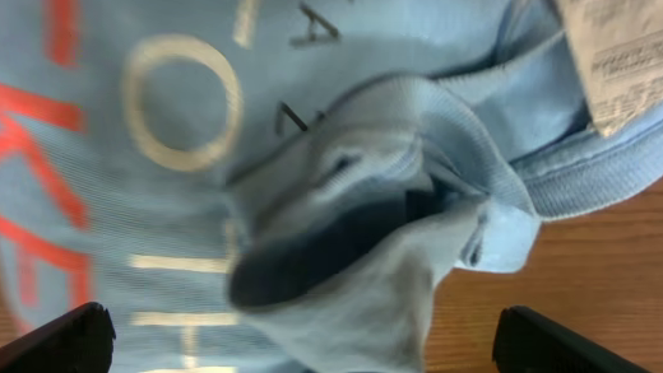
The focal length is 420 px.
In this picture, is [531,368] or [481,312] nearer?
[531,368]

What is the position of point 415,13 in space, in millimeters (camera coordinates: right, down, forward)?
(30, -64, 152)

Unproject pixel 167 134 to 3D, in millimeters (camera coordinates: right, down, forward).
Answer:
(-67, -21, 164)

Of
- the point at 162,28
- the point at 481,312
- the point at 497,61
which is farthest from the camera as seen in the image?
the point at 481,312

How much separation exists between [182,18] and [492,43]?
0.117 metres

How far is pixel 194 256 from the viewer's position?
0.193 metres

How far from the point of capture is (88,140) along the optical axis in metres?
0.158

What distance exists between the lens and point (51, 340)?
71 mm

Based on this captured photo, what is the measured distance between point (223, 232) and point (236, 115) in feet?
0.185

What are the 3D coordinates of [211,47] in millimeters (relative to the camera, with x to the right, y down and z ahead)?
(-45, -52, 149)

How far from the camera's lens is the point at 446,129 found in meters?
0.163

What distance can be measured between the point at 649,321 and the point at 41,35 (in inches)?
14.28

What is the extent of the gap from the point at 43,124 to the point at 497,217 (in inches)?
7.23

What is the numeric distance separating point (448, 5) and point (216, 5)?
84 millimetres

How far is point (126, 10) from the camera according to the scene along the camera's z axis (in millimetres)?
137

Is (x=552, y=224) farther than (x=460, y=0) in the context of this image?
Yes

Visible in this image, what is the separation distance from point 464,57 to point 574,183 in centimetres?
6.8

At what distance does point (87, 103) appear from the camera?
0.497ft

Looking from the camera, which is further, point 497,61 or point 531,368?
point 497,61

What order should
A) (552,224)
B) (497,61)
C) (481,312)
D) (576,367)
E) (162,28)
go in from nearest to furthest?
(576,367)
(162,28)
(497,61)
(552,224)
(481,312)

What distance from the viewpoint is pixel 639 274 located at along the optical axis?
0.252 meters

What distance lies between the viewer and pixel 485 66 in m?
0.167

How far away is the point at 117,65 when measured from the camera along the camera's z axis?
147 mm
